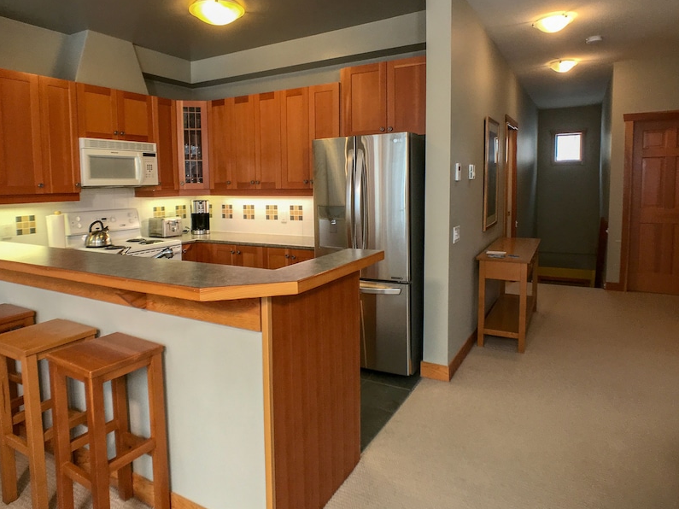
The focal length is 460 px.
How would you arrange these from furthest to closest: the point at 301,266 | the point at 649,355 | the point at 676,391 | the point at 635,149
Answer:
the point at 635,149 > the point at 649,355 > the point at 676,391 > the point at 301,266

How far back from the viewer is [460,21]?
3.33 metres

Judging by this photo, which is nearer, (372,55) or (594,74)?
(372,55)

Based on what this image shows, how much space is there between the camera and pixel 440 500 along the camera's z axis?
7.06 feet

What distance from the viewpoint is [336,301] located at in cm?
207

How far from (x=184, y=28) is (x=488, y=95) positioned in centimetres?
282

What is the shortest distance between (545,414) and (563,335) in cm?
171

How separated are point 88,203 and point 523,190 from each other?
19.8 ft

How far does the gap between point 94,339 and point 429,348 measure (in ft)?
7.65

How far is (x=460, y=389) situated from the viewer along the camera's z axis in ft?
10.9

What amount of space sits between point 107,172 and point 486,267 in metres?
3.35

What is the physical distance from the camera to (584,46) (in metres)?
4.74

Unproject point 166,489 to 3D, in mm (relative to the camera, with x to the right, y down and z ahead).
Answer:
(-732, 988, 1932)

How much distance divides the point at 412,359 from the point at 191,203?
3150mm

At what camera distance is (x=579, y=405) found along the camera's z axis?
310cm

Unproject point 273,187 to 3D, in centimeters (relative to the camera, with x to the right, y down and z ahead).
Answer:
(-65, -66, 449)

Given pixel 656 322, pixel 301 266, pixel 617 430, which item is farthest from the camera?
pixel 656 322

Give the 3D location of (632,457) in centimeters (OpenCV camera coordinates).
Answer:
(150, 104, 252)

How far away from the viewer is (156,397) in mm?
1868

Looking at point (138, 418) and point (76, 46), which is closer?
point (138, 418)

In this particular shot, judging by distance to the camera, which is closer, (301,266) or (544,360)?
(301,266)

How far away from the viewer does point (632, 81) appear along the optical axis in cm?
556

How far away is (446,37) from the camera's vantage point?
314 cm
